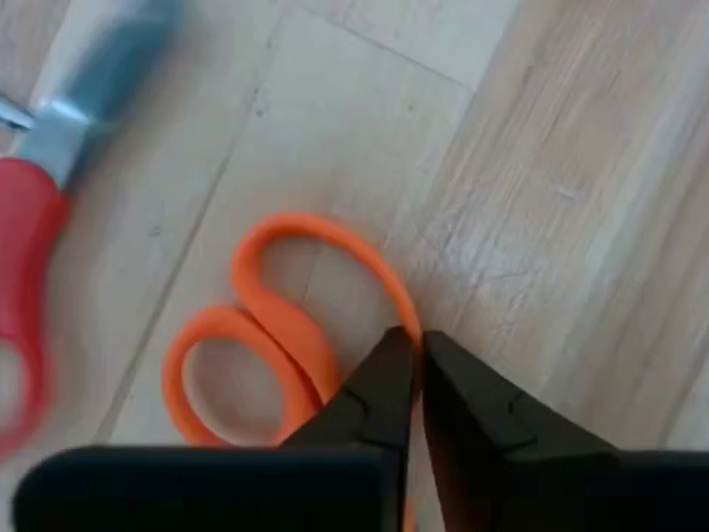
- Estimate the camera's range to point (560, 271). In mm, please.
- Estimated at 91 mm.
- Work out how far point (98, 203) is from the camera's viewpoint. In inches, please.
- Estimated at 3.8 in.
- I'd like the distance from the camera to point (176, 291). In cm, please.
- The camera is 9.8 cm from point (176, 291).
